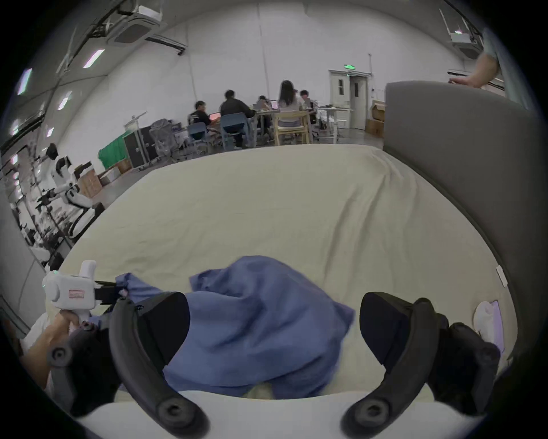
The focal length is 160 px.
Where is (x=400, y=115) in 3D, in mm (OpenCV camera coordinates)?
(765, -628, 649)

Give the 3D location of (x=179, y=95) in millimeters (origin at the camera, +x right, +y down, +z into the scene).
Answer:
(-3466, -4563, 4133)

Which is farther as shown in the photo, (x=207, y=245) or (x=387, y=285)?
(x=207, y=245)

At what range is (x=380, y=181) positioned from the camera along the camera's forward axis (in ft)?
1.812

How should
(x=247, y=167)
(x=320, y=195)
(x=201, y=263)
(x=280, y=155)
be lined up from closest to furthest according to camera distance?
(x=201, y=263) → (x=320, y=195) → (x=247, y=167) → (x=280, y=155)

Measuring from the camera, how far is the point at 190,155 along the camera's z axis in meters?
3.724

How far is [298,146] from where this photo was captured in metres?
1.067

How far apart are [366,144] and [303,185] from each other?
371.6 cm

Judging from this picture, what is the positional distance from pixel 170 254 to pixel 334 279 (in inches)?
15.84

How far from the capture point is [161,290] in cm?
28.4

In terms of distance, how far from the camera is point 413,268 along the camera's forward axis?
25.6 centimetres

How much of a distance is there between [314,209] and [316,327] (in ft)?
1.075

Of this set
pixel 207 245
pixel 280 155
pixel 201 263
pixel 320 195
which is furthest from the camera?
pixel 280 155

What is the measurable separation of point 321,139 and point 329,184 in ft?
11.662

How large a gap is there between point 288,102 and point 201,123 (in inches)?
68.22

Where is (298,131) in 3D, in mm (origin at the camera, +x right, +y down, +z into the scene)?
(420, -1492, 2478)

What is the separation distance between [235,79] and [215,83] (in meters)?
0.734

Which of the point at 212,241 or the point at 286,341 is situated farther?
the point at 212,241

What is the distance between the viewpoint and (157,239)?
42.7cm

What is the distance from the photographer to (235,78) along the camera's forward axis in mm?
3946

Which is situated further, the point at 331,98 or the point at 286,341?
the point at 331,98

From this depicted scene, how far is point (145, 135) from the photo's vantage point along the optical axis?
11.529ft

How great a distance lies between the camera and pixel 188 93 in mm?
4156
